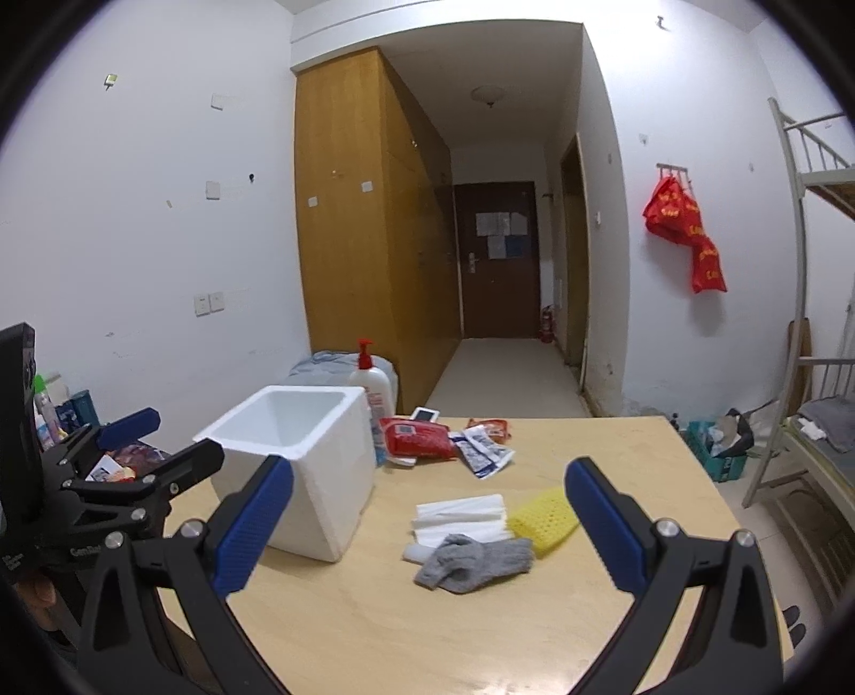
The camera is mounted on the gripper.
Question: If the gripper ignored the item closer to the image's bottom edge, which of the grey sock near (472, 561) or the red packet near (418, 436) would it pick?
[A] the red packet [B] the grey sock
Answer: A

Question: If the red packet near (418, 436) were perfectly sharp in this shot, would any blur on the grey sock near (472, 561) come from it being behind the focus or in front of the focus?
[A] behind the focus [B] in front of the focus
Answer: B

